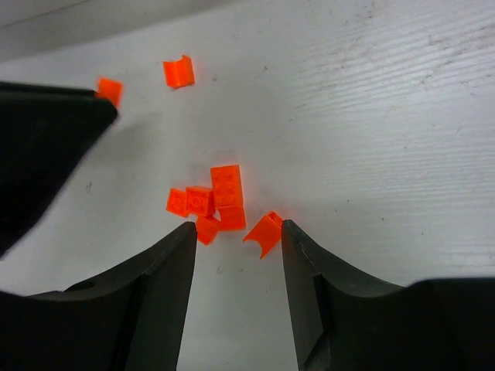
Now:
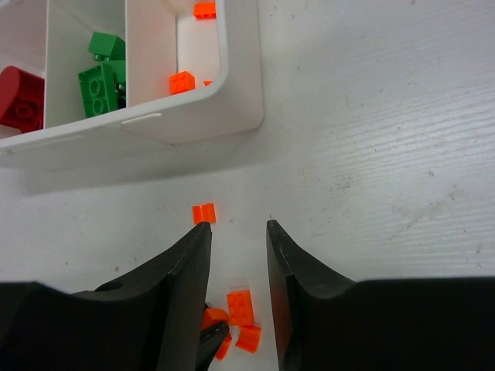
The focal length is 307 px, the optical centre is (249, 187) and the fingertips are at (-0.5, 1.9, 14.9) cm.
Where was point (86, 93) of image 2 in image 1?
out of view
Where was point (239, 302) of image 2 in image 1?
[225, 176]
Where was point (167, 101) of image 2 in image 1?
out of view
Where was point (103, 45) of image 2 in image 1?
out of view
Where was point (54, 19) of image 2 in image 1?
out of view
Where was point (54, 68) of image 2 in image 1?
out of view
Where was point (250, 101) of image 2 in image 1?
out of view
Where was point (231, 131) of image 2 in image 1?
out of view
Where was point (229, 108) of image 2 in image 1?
out of view
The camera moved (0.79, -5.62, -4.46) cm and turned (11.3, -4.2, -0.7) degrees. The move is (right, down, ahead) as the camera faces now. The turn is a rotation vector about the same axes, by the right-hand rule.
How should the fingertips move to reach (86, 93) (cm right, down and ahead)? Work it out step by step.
In image 1: out of view, so can't triangulate
Estimated depth ≈ 25.9 cm
Right of the camera ≈ -13.9 cm
Down from the camera ≈ -8.1 cm
Offset = (right, down, depth) − fingertips = (-13.9, -8.1, 25.9) − (-0.5, 1.9, 14.9) = (-13.4, -10.0, 11.0) cm
Between the fingers? no
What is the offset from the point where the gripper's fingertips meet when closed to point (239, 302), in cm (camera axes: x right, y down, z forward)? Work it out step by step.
In image 1: (225, 176)
Lens distortion: small
With the camera's turn undone = (225, 176) rotated by (-11.3, 4.2, 0.7) degrees = (247, 237)
Parallax in y = 237 − 302 = -65 px
Pixels from centre = 237 − 187 = 50 px
Depth = (focal length × move down − pixels from centre × move ahead) ÷ parallax = (307 × (-5.62) − 50 × (-4.46)) ÷ (-65) = (-1725.34 − (-223)) ÷ (-65) = -1502.34 ÷ (-65) = 23.1 cm
Right of the camera = (x − centre x) × depth ÷ focal length = (239 − 249) × 23.1 ÷ 307 = -0.8 cm
Down from the camera = (y − centre y) × depth ÷ focal length = (302 − 187) × 23.1 ÷ 307 = 8.7 cm
Offset = (right, down, depth) − fingertips = (-0.8, 8.7, 23.1) − (-0.5, 1.9, 14.9) = (-0.3, 6.8, 8.2) cm
Between the fingers? no
